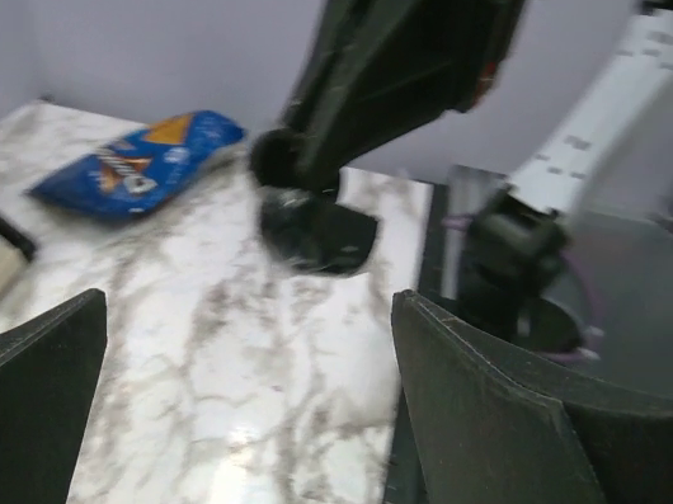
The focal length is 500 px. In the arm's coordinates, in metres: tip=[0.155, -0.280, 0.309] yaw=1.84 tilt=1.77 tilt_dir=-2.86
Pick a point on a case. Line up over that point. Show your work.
Case: pixel (318, 234)
Where the gripper would land: below the picture
Error right in the picture ≈ 0.021 m
Error up in the picture ≈ 0.015 m
Picture right, in the arm's axes = (cos(yaw), sin(yaw)) = (cos(1.84), sin(1.84)) = (-0.266, 0.964)
Picture up, in the arm's axes = (-sin(yaw), cos(yaw)) = (-0.964, -0.266)
Move = error right * picture right + error up * picture up = 0.021 * (-0.266, 0.964) + 0.015 * (-0.964, -0.266) = (-0.020, 0.016) m
Goal = tip + move = (0.155, -0.280) + (-0.020, 0.016) = (0.135, -0.264) m
Length of the move = sqrt((-0.020)^2 + 0.016^2) = 0.026 m
Lined up before moving (within 0.02 m)? 0.026 >= 0.02, so no
